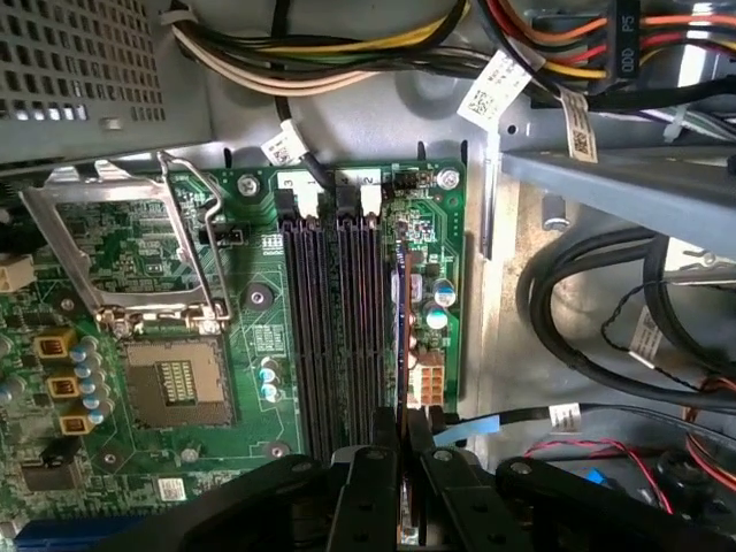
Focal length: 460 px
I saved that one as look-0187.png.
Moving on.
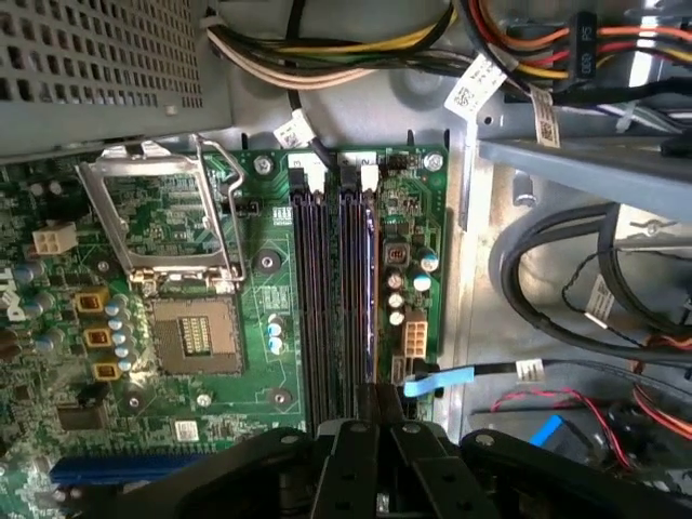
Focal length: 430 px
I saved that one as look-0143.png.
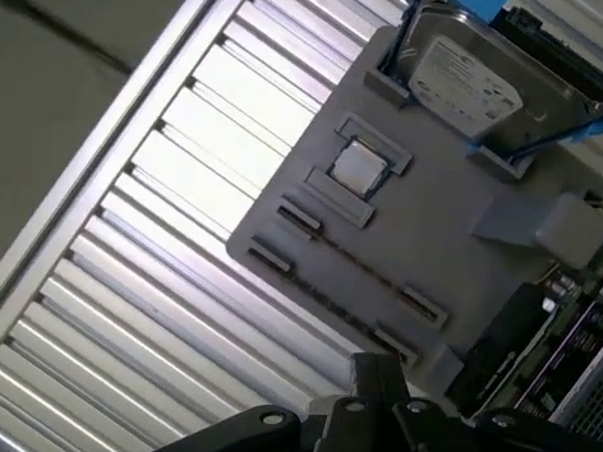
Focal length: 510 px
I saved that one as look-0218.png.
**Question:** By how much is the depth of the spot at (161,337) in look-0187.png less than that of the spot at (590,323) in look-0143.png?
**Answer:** 4 cm.

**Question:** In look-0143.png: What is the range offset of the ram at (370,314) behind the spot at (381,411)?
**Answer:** 6 cm.

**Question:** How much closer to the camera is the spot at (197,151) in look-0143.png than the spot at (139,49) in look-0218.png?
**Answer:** 91 cm.

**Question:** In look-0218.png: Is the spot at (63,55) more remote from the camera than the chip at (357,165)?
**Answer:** Yep.

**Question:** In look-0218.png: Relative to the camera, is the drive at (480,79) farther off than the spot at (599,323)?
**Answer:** Nope.

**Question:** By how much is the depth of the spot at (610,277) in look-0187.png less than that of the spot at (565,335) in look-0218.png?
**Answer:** 17 cm.

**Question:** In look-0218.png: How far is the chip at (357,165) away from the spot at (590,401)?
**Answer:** 21 cm.

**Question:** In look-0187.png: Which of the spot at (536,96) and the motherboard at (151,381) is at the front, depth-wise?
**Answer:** The spot at (536,96).

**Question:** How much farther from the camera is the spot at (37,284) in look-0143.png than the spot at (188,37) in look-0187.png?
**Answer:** 6 cm.

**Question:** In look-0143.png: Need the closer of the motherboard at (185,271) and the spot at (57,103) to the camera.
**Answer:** The spot at (57,103).

